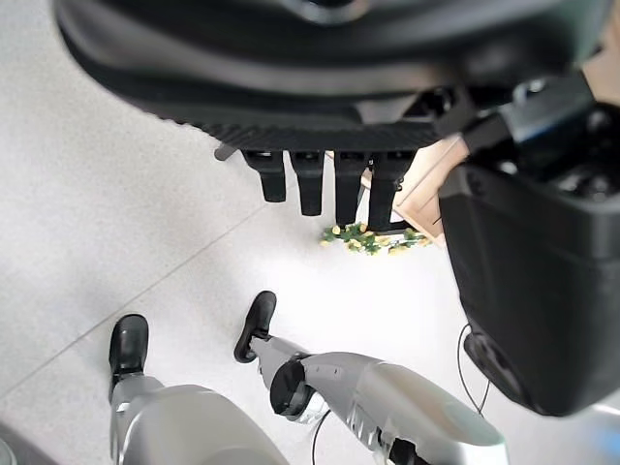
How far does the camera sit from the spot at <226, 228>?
0.714 m
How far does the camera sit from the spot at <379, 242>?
0.758 m
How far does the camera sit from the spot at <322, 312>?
0.851 m
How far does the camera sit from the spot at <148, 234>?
0.626 m
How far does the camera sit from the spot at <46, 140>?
0.546 m
